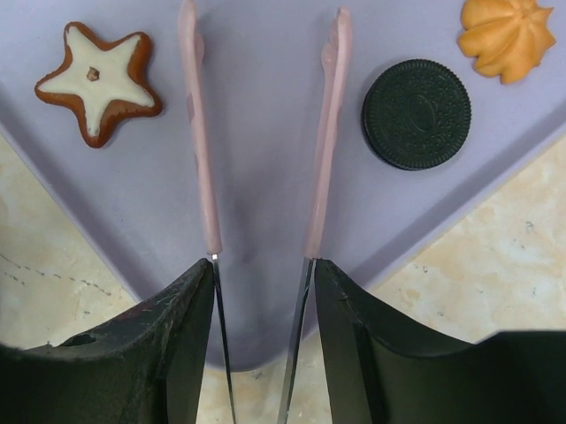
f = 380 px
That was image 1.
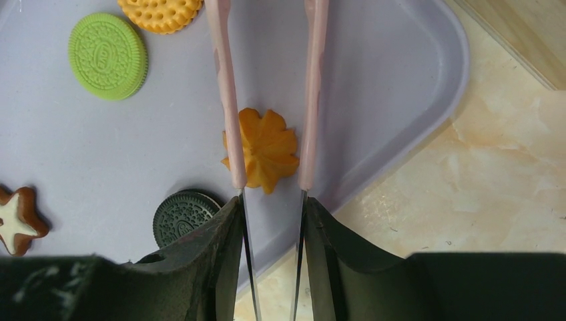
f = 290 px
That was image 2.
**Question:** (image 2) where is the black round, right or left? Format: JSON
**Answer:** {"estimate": "left"}

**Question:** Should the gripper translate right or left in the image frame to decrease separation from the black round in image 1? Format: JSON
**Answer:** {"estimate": "right"}

